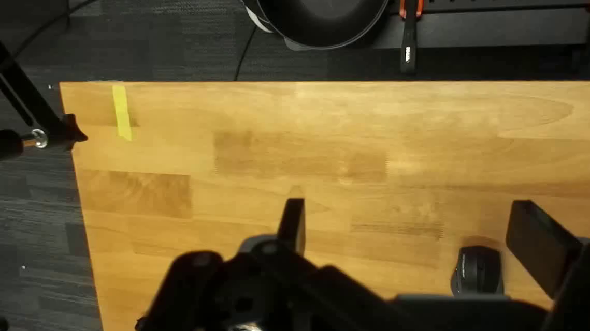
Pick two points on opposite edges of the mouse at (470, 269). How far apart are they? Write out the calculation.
Real size ≈ 6.2 cm
Opposite edges: (454, 270), (501, 269)
Size in pixels = √((501 − 454)² + (270 − 269)²) = 47 px
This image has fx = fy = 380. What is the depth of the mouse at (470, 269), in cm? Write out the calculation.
Distance from the camera = focal length × real size / size in pixels = 380 × 6.2 / 47 = 50.1 cm
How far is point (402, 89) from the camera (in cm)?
51.5
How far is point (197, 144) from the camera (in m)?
0.612
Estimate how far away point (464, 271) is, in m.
0.522
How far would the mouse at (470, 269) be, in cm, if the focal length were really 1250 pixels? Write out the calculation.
Distance from the camera = focal length × real size / size in pixels = 1250 × 6.2 / 47 = 164.9 cm
